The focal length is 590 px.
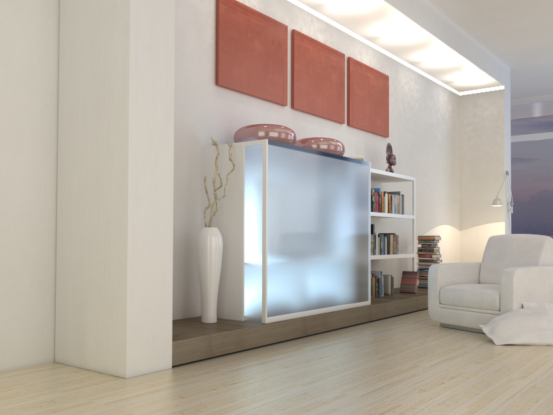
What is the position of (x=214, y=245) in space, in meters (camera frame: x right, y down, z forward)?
(-0.47, 0.28, 4.39)

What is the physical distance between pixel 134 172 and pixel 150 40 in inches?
32.1

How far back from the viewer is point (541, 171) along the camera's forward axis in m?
15.9

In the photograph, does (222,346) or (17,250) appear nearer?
(17,250)

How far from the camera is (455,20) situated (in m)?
7.56

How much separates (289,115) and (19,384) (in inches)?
144

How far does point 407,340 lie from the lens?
184 inches

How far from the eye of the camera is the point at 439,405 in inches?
112

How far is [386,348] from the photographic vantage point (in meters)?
4.32

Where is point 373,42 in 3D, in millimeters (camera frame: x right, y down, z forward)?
(1196, -2039, 7348)

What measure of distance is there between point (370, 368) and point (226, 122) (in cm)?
252

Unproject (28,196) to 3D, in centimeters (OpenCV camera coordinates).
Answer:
(-155, -7, 365)

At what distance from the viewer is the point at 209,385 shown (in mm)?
3183

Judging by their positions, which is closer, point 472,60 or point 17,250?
point 17,250

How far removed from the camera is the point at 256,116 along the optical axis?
5.48 meters

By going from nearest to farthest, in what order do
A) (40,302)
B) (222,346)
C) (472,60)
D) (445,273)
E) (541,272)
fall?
1. (40,302)
2. (222,346)
3. (541,272)
4. (445,273)
5. (472,60)

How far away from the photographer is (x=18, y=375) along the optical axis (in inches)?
133

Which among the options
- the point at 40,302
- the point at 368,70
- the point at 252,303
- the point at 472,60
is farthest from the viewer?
the point at 472,60

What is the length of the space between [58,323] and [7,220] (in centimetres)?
73

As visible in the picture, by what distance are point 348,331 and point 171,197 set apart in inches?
88.2

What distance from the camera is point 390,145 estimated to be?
23.5 feet

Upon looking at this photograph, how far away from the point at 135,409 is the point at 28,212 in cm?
157
